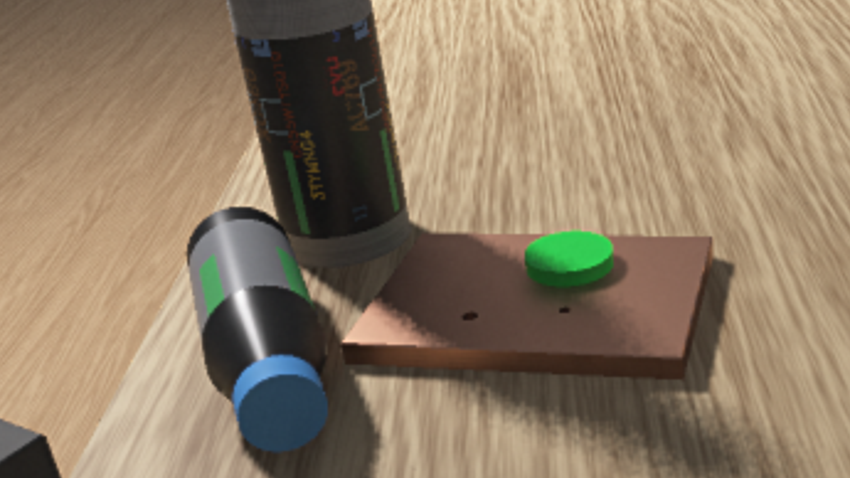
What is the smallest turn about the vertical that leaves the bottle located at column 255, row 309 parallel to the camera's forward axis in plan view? 10 deg
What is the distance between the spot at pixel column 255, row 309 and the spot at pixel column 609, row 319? 13.2 centimeters
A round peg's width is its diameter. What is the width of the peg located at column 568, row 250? 3.7 centimeters
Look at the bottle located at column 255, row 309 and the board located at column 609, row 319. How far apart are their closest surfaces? 0.9 centimeters
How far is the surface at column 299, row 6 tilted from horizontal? 89 deg
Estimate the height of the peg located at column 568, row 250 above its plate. 0.7 centimeters
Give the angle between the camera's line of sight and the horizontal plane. 25 deg
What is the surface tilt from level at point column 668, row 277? 0 deg
